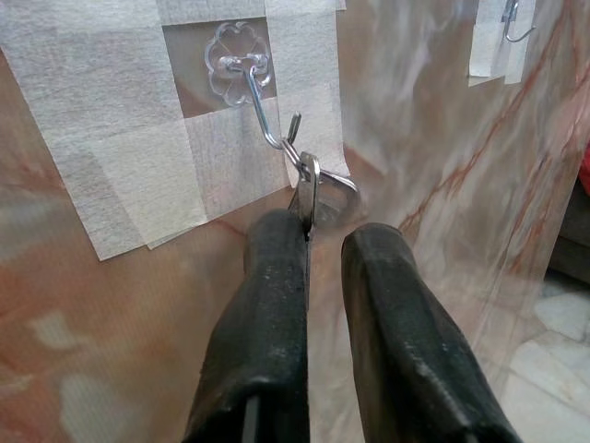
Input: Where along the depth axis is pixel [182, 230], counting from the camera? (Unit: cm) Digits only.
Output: 11.1
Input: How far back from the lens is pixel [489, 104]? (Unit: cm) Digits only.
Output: 23.3
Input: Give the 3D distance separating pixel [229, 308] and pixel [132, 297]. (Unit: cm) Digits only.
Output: 4.7
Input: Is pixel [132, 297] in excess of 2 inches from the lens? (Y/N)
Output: Y
